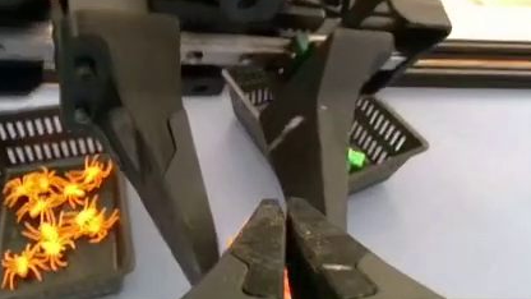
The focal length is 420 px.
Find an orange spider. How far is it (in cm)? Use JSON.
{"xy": [22, 263], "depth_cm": 27.6}
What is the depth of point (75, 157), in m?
0.34
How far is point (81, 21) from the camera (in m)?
0.11
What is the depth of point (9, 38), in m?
0.12
